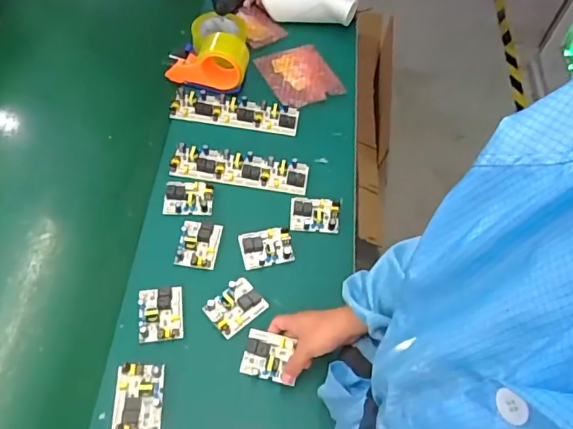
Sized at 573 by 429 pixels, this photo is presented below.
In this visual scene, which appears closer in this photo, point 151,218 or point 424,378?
point 424,378

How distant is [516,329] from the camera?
11.97 inches

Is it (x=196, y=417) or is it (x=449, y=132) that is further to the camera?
(x=449, y=132)

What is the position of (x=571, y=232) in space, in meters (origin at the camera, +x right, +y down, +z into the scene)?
(0.162, 0.010, 0.283)

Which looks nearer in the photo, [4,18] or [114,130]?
[114,130]

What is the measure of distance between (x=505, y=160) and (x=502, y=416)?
0.539 ft

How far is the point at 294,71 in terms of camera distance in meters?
1.025

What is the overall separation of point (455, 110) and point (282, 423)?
6.213ft

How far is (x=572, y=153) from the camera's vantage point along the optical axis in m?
0.303

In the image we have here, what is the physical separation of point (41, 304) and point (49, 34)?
0.665m

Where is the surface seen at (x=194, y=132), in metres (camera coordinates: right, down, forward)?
(-0.170, -0.151, 0.917)

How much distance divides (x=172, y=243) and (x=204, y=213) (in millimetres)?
73

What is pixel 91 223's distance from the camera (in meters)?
0.831

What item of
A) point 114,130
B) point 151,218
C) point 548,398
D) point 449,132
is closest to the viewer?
point 548,398

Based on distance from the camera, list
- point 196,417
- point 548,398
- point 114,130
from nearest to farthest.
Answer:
1. point 548,398
2. point 196,417
3. point 114,130

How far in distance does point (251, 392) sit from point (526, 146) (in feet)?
1.677

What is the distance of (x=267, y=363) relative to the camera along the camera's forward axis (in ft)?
2.305

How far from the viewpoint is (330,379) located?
1.983ft

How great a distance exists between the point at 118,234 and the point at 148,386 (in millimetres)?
273

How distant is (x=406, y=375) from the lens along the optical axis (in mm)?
396

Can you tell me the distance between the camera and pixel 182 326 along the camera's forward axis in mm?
730

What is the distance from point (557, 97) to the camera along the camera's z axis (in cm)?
31.3

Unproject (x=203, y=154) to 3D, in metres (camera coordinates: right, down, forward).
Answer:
(-0.149, -0.109, 0.891)
